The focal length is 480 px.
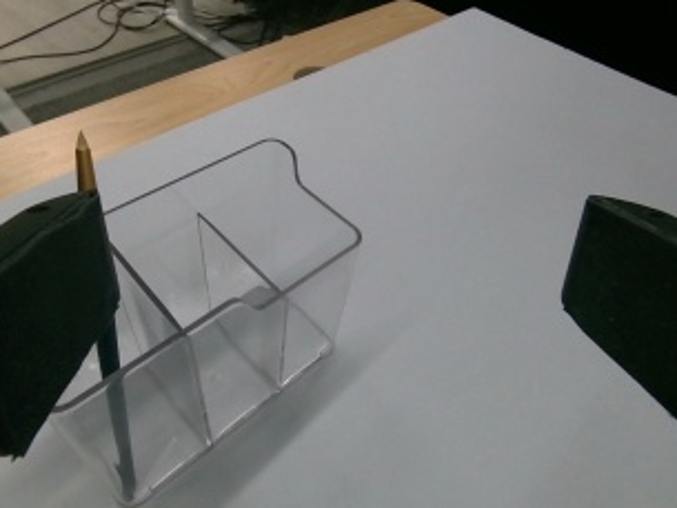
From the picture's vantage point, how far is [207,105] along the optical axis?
1.437 ft

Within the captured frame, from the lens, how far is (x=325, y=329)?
0.23m

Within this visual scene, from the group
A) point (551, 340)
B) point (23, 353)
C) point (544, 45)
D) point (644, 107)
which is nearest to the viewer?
point (23, 353)

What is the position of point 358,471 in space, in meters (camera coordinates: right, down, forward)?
(0.009, 0.099, 0.219)

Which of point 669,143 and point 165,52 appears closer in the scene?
point 669,143

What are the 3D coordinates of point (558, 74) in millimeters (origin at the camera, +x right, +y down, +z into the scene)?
(224, -183, 503)

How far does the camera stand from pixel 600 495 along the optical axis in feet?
0.74

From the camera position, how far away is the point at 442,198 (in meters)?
0.36

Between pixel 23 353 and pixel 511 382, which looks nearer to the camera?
pixel 23 353

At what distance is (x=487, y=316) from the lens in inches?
11.34

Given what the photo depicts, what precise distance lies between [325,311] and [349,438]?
6.4 centimetres

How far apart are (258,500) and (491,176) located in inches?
11.23

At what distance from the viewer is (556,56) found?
52.9 centimetres

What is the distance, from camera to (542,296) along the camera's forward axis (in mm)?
304

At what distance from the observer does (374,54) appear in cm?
49.0

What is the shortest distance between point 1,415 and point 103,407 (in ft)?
0.27

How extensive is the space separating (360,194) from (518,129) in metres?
0.17

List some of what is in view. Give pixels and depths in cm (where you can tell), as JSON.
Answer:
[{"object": "dark pencil", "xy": [116, 418], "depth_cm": 14.2}, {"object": "clear plastic organiser", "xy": [287, 267]}]
